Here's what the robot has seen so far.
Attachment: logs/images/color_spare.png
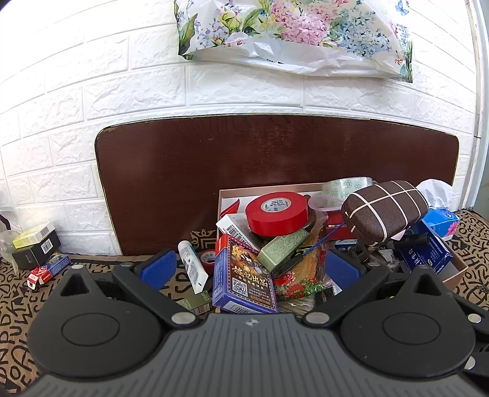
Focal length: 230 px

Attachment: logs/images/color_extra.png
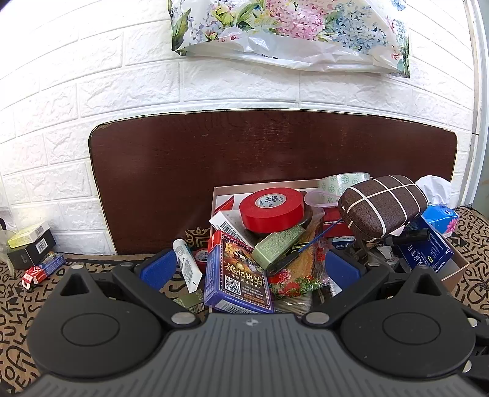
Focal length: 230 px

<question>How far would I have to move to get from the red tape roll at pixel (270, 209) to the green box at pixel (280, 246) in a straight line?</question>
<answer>3.9 centimetres</answer>
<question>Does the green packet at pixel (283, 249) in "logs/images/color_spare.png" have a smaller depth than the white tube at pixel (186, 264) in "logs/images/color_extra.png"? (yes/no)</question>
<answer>yes</answer>
